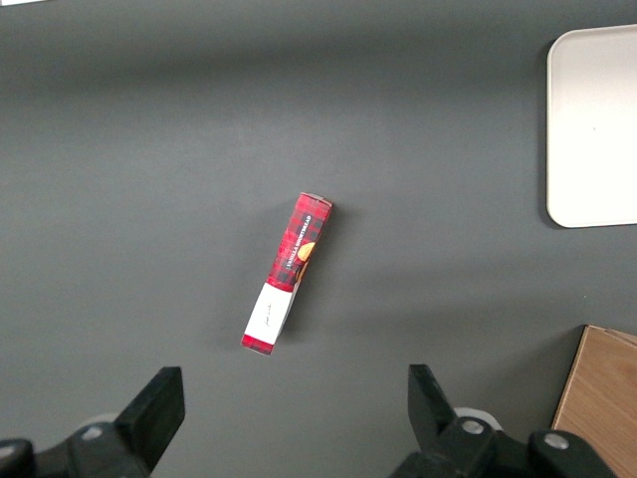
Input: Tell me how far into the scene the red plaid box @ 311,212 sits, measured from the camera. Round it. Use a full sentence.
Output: From the viewpoint of this photo, the red plaid box @ 311,212 is 48 cm away.
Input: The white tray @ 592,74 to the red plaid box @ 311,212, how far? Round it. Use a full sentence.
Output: Measured point to point, the white tray @ 592,74 and the red plaid box @ 311,212 are 43 cm apart.
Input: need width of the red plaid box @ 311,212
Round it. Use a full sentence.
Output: The span of the red plaid box @ 311,212 from edge to edge is 4 cm.
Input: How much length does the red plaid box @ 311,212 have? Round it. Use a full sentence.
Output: A ruler laid along the red plaid box @ 311,212 would read about 22 cm.
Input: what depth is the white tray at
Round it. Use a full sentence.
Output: The camera depth at the white tray is 52 cm.
